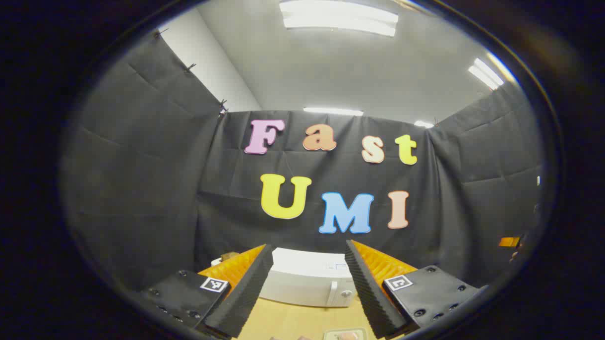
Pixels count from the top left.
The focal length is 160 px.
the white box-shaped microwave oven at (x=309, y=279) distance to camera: 48.1 centimetres
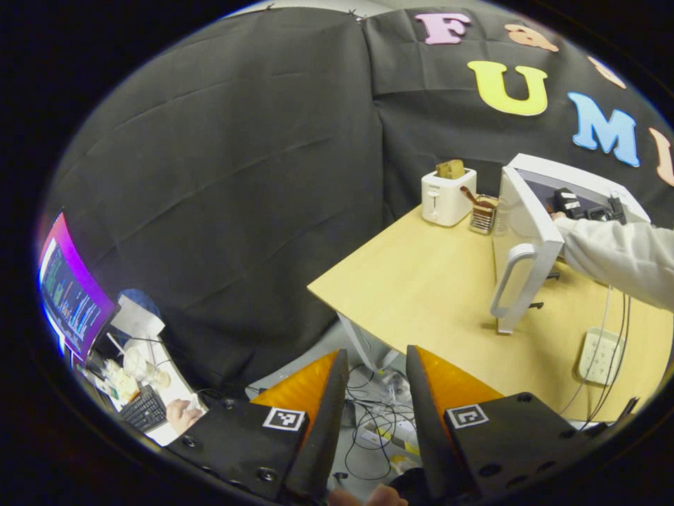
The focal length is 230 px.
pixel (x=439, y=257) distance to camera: 56.6 centimetres
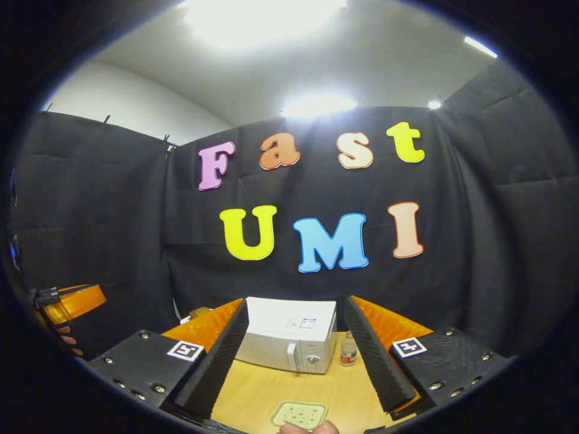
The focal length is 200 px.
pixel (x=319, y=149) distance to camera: 100.5 centimetres
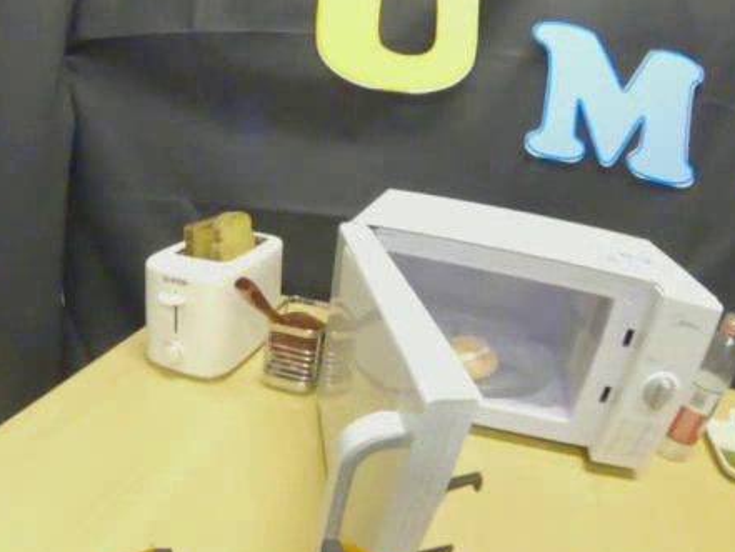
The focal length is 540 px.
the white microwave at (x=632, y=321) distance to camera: 55.6 centimetres
